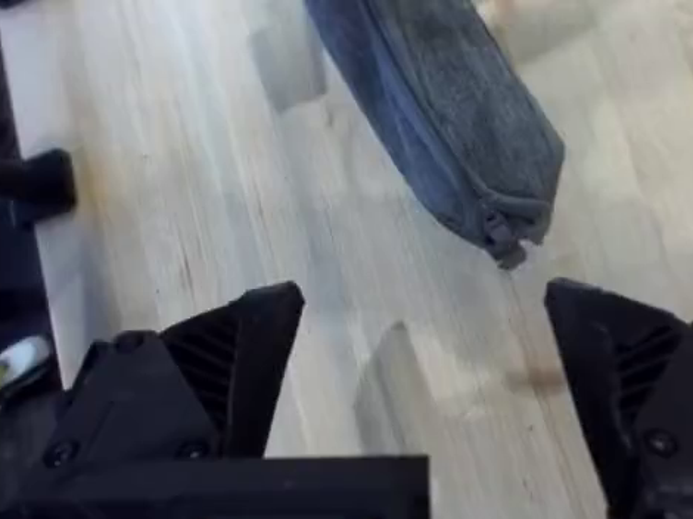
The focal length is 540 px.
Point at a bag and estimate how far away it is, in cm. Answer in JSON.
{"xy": [465, 131], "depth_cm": 25.6}
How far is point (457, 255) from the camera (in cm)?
32.5
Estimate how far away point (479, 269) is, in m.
0.322
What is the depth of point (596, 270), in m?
0.308
